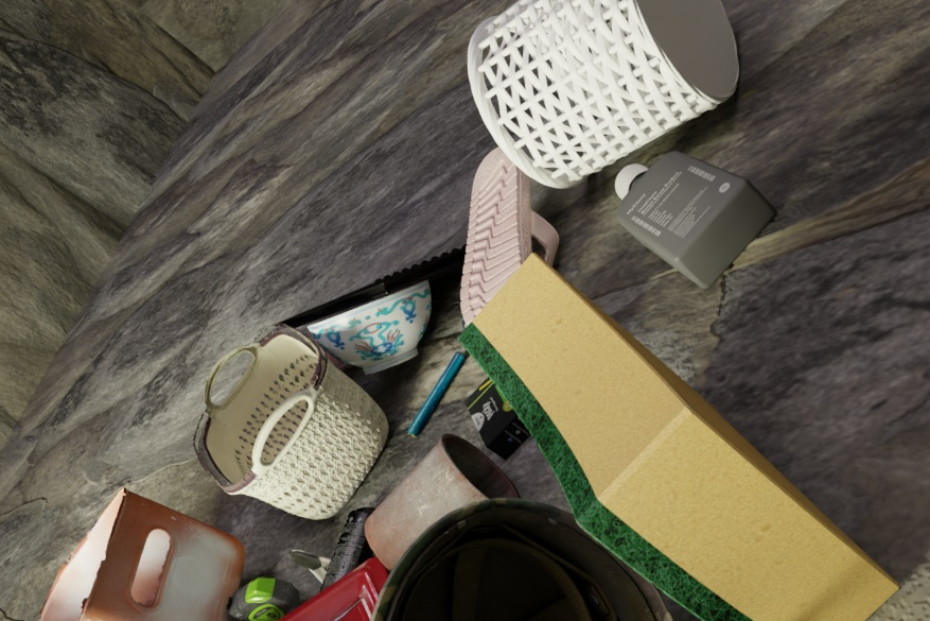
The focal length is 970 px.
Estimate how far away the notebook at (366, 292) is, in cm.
114.0
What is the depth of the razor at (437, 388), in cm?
101.2
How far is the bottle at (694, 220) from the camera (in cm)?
84.2
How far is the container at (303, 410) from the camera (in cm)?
108.5
